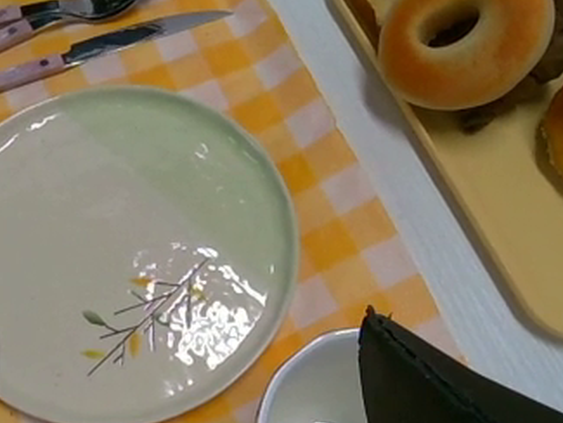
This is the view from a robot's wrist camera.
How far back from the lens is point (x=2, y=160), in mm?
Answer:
The range from the camera to point (x=2, y=160) is 398 millimetres.
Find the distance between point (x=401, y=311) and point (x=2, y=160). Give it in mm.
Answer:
The estimated distance from point (x=2, y=160) to point (x=401, y=311) is 250 millimetres.
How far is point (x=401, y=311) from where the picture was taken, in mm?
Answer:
The distance between the lens and point (x=401, y=311) is 379 millimetres.
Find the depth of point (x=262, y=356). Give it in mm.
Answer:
The distance between the lens and point (x=262, y=356) is 364 millimetres.
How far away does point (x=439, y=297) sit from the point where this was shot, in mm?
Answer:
In this image, the depth of point (x=439, y=297) is roughly 395 millimetres.
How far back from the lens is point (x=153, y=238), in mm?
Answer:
The camera is separated from point (x=153, y=238) by 386 millimetres.
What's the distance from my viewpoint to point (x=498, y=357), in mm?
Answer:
Point (x=498, y=357) is at a depth of 382 millimetres.
